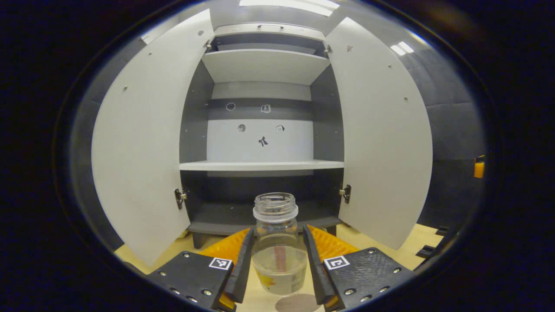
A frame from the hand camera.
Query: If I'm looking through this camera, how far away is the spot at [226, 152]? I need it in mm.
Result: 611 millimetres.
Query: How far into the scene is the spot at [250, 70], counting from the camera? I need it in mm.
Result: 517 millimetres.
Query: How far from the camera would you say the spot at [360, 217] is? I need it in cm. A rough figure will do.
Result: 29 centimetres.
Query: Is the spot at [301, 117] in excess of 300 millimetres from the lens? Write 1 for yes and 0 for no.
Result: 1
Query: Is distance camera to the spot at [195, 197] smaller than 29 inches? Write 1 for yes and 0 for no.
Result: 1
